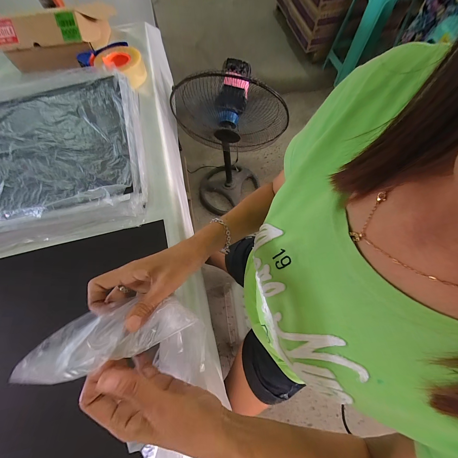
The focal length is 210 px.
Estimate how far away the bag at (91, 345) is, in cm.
20.9
